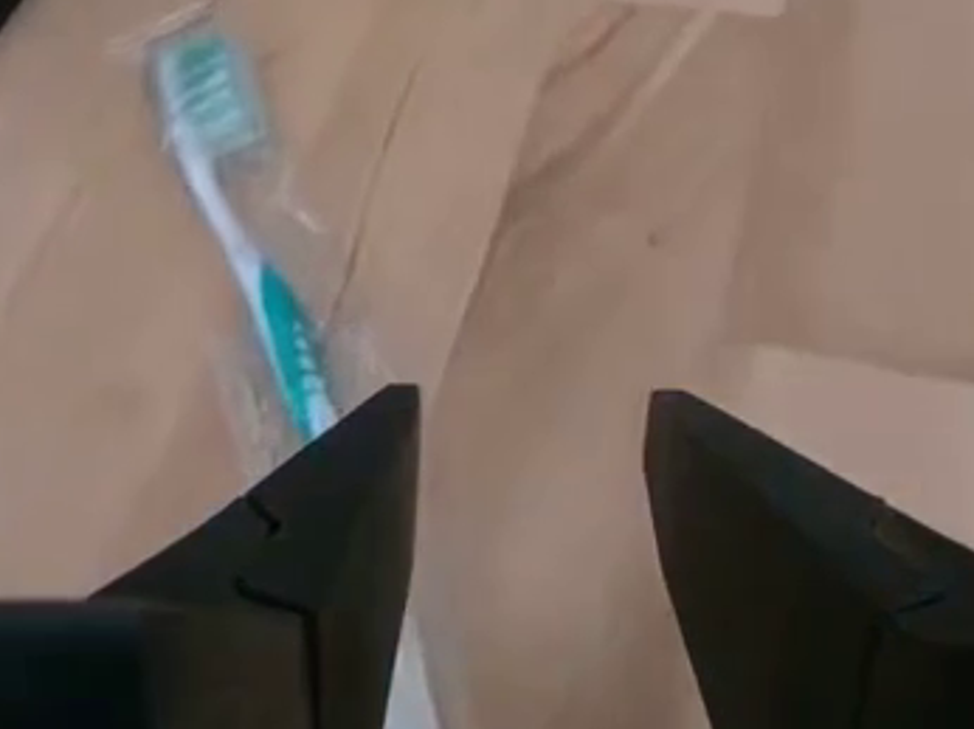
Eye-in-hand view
Input: State the lateral offset of the brush located at <254, 260> with respect to the gripper tips. Reply in plain English.
Output: Estimate: 53 mm left.
Input: Would the brush located at <254, 260> remain out ahead of the end effector after it moves 130 mm forward? (Y/N)
Output: N
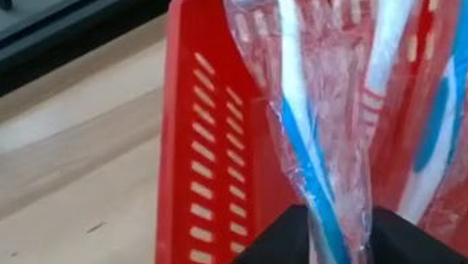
Input: State the lateral offset of the red bin located at <202, 162> with respect to the gripper tips. Reply in plain English.
Output: Estimate: 41 mm left.
Input: Would the red bin located at <202, 162> remain out ahead of the end effector after it moves 20 mm forward? (Y/N)
Output: Y
